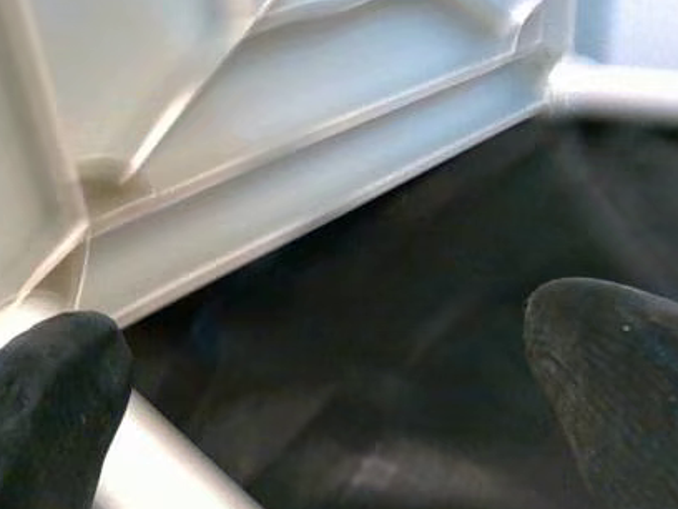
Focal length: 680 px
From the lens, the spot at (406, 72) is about 45.3 centimetres away.
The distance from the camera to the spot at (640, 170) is 49.2 centimetres.
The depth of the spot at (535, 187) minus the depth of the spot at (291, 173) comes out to 7.0 centimetres.
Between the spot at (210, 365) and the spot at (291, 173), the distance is 14.8 centimetres.
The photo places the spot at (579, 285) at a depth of 9.8 centimetres.
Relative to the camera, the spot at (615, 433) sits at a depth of 8.2 centimetres.
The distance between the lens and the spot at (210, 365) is 29.4 centimetres.
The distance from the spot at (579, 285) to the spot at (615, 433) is 2.3 centimetres.
